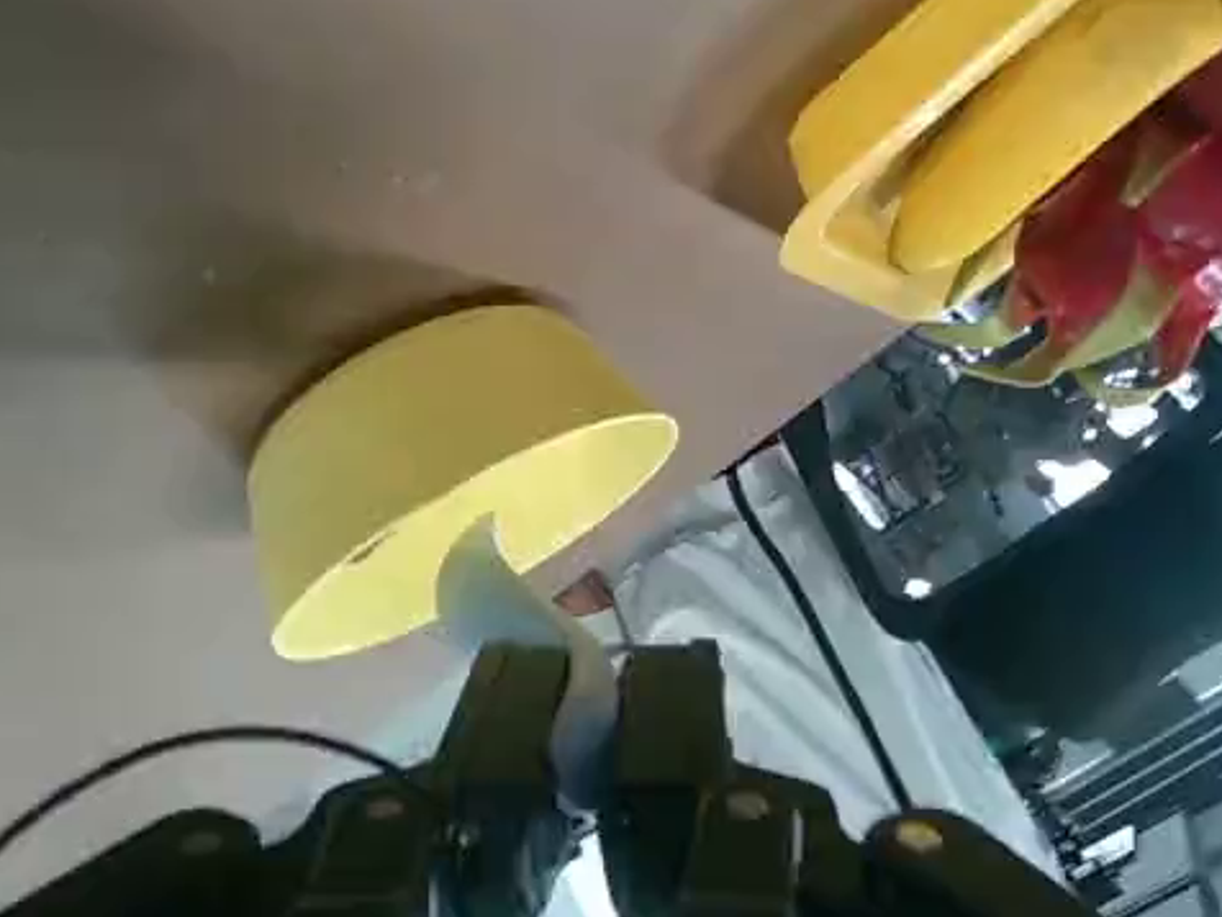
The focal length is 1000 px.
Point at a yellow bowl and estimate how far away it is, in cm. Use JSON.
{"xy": [445, 481], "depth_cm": 21.1}
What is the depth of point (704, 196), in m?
0.284
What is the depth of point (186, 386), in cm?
20.9
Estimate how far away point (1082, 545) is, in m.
1.114
